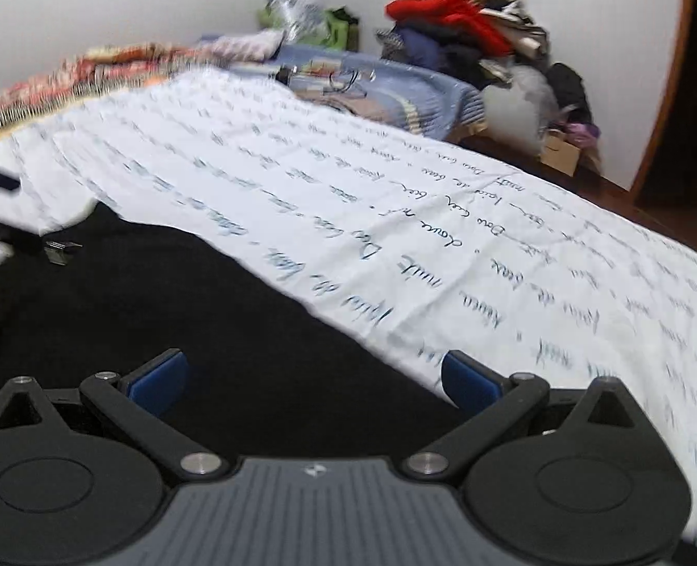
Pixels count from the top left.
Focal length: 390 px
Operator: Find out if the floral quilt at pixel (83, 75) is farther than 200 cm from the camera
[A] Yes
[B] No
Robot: B
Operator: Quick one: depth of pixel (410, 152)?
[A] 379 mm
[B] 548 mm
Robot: B
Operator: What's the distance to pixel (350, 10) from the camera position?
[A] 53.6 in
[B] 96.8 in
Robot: B
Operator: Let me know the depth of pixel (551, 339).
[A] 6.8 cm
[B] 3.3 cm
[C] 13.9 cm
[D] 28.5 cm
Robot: D
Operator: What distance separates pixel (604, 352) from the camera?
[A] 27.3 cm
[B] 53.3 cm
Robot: A
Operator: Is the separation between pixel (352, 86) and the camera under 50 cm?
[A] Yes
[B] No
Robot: B
